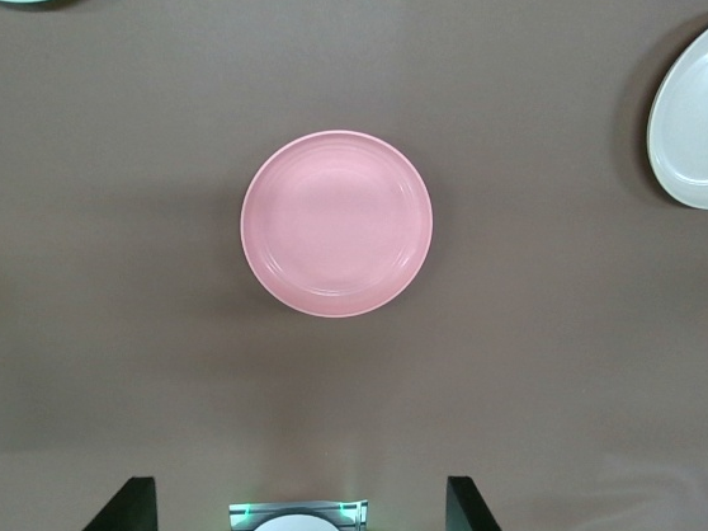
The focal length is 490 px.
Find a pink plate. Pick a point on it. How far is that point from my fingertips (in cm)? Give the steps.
Where the fingertips would meet: pixel (303, 487), depth ~ 16.4 cm
Pink plate: pixel (336, 207), depth ~ 52.2 cm
Ahead = object depth - fingertip depth = 52.2 - 16.4 = 35.8 cm
Right of the fingertips ~ 1.3 cm
Down from the fingertips ~ -16.2 cm
Total distance = sqrt(ahead**2 + right**2 + down**2) = sqrt(35.8**2 + 1.3**2 + (-16.2)**2) = 39.3 cm
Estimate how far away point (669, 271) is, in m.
0.590
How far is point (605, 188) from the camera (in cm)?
54.0
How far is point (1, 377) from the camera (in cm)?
57.0
